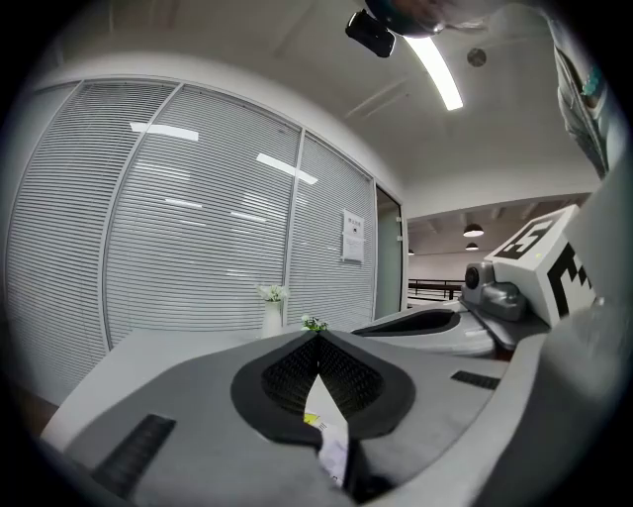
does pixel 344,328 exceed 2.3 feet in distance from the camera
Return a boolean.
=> true
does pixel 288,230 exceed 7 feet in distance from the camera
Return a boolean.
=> false
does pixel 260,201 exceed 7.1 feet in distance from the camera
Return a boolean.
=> false
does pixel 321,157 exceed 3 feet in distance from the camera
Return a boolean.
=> true
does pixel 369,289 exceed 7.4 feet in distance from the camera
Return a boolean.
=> false
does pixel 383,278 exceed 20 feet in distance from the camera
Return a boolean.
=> false
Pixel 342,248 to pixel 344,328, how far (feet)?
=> Best guess: 2.6 feet.
